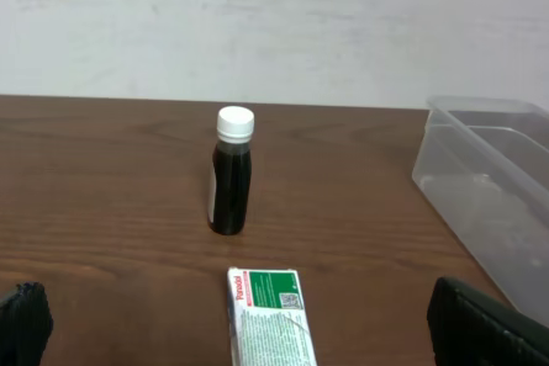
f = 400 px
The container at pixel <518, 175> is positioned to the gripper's right.
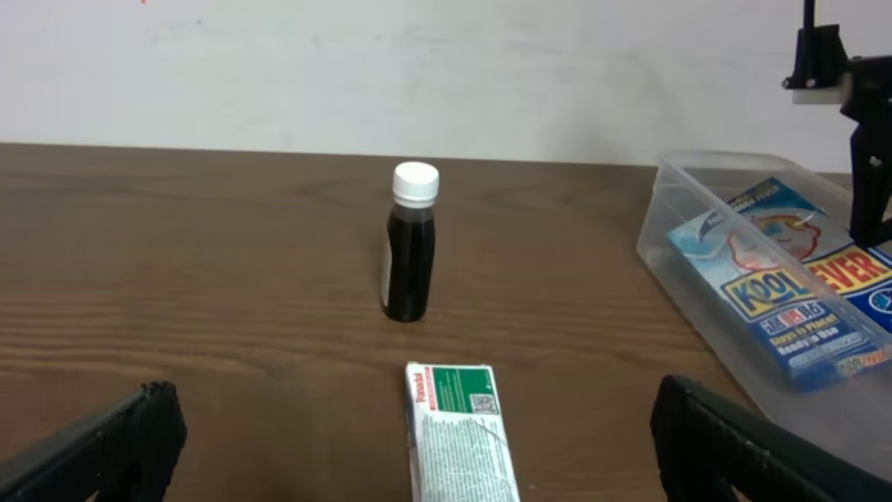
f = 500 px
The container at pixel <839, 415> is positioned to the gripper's right.
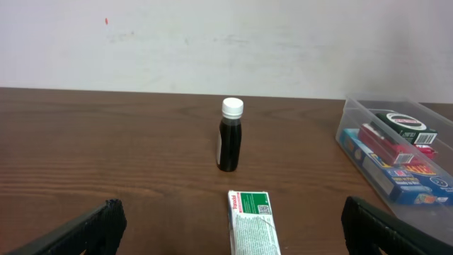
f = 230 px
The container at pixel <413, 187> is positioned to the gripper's right.
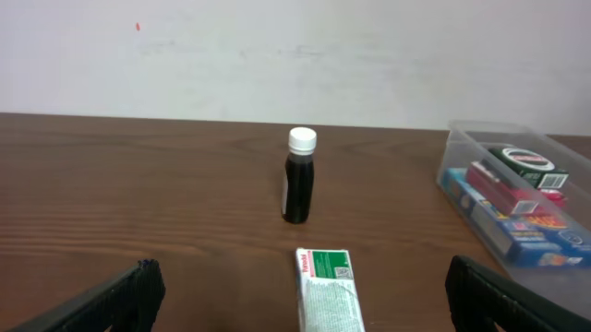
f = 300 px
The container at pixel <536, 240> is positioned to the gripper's right.
